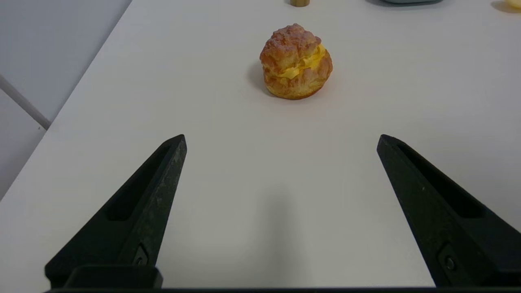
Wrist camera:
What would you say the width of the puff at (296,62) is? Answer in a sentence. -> It measures about 7.5 cm.
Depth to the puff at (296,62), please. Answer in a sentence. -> That's 26.2 cm.
